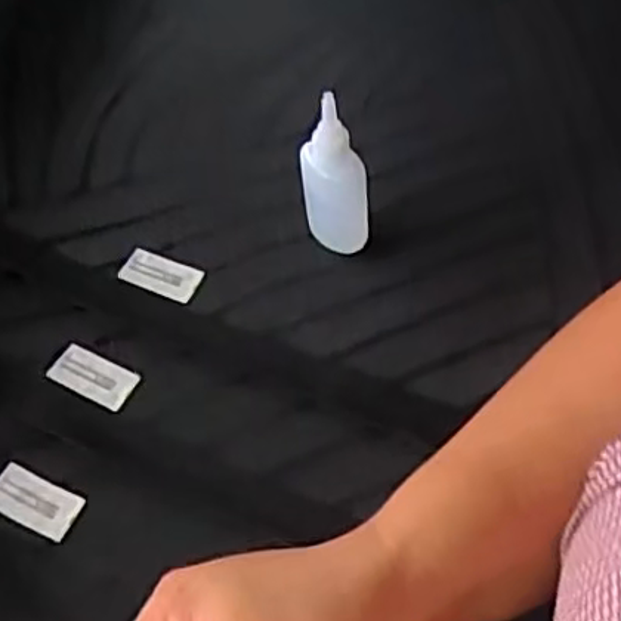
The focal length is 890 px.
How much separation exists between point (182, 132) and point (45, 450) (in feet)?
0.824

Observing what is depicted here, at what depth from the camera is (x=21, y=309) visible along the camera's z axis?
0.567 m

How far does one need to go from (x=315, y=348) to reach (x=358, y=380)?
0.113ft

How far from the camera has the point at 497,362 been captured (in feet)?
1.763

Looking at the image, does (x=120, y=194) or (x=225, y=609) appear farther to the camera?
(x=120, y=194)

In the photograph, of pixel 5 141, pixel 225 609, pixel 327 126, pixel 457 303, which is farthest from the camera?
pixel 5 141

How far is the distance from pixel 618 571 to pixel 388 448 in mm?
239

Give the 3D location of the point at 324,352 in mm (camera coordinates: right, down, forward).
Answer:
(9, 25, 545)

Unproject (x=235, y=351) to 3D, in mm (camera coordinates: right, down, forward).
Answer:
(-46, 24, 550)

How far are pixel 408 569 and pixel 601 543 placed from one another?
6.8 centimetres

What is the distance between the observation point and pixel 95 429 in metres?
0.532

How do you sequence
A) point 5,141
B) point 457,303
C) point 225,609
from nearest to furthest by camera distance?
1. point 225,609
2. point 457,303
3. point 5,141

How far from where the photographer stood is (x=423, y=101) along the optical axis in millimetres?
659

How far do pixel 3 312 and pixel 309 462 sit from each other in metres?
0.216

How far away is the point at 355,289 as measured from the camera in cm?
57.3

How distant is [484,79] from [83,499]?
1.320ft

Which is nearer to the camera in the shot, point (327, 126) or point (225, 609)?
point (225, 609)

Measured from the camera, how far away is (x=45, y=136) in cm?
64.0

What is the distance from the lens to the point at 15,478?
518mm

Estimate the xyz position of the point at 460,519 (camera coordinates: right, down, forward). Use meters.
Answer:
(0.056, 0.077, 0.338)

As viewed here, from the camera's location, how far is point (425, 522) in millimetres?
340

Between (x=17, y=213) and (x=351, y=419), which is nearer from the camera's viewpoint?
(x=351, y=419)

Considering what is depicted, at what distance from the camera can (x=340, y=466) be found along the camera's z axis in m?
0.510
